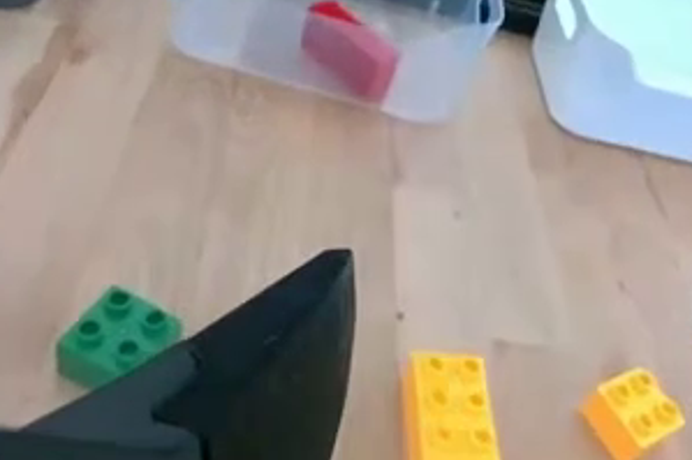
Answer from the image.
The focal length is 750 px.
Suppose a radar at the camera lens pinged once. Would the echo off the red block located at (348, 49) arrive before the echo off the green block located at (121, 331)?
No.
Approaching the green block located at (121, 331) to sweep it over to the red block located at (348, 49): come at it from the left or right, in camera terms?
Left.
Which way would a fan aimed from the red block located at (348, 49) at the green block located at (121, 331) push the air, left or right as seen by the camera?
Left.
